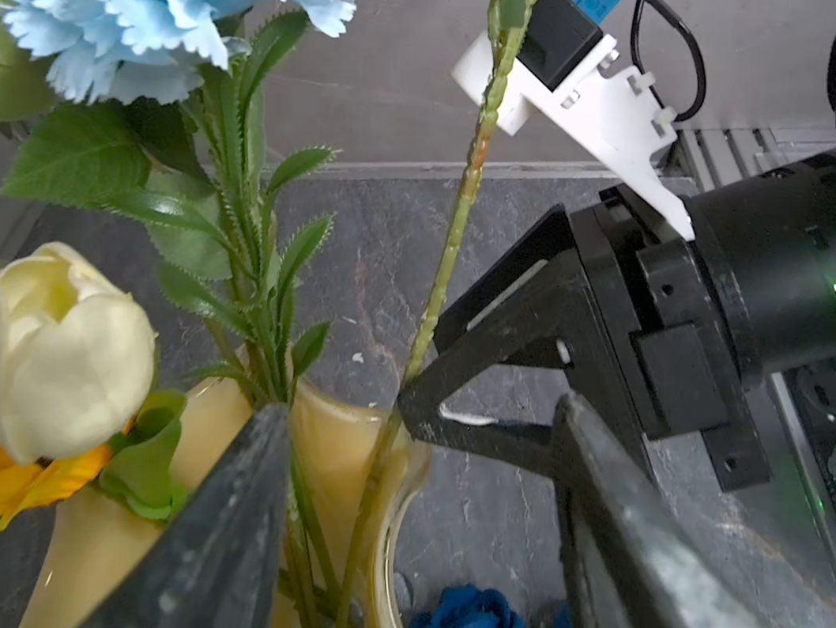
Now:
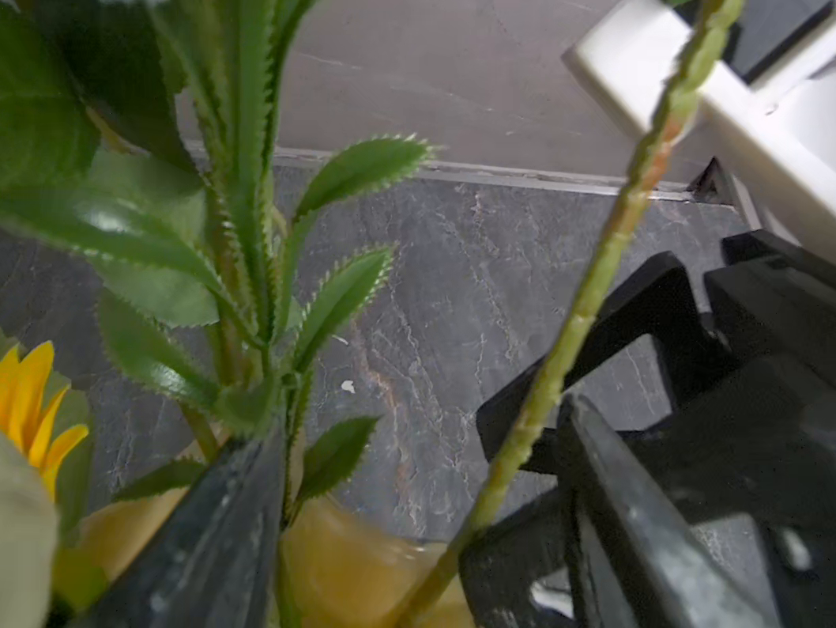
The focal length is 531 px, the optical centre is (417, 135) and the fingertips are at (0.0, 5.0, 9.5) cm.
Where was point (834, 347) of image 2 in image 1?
[597, 240]
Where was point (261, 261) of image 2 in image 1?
[249, 226]
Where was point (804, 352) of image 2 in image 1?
[580, 245]
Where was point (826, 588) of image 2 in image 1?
[578, 370]
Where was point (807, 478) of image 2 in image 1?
[562, 308]
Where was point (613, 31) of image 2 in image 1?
[474, 61]
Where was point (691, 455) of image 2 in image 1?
[511, 307]
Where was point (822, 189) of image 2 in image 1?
[598, 151]
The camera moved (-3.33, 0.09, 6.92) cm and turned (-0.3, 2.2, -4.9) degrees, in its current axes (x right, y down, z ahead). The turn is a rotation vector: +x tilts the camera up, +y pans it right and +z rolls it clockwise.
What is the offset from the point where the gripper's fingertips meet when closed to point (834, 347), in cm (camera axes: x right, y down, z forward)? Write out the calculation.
Same point in image 1: (597, 240)
Lens distortion: small
Corrected for the turn = (597, 240) rotated by (0.3, -2.2, 4.9) degrees = (565, 250)
Shift in x = 565 - 834 = -269 px
Pixels from centre = 565 - 417 = 148 px
Depth = (focal length · move right - pixels from centre · move ahead) / shift = (531 · (-3.33) - 148 · 6.92) / (-269) = (-1768.23 - 1024.16) / (-269) = -2792.39 / (-269) = 10.4 cm
Right of the camera ≈ 8.2 cm
Down from the camera ≈ 3.9 cm
From the fingertips = (right, down, depth) - fingertips = (8.2, 3.9, 10.4) - (0.0, 5.0, 9.5) = (8.2, -1.1, 0.9) cm
Between the fingers? no
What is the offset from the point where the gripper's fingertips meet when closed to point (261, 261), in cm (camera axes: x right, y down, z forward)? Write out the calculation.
Same point in image 1: (249, 226)
Lens distortion: small
Corrected for the turn = (249, 226) rotated by (0.3, -2.2, 4.9) degrees = (219, 209)
Shift in y = 209 - 261 = -52 px
Pixels from centre = 209 - 135 = 74 px
Depth = (focal length · move down - pixels from centre · move ahead) / shift = (531 · 0.09 - 74 · 6.92) / (-52) = (47.79 - 512.08) / (-52) = -464.29 / (-52) = 8.9 cm
Right of the camera = (x - centre x) · depth / focal length = (261 - 417) · 8.9 / 531 = -2.6 cm
Down from the camera = (y - centre y) · depth / focal length = (261 - 135) · 8.9 / 531 = 2.1 cm
From the fingertips = (right, down, depth) - fingertips = (-2.6, 2.1, 8.9) - (0.0, 5.0, 9.5) = (-2.6, -2.9, -0.6) cm
Between the fingers? no
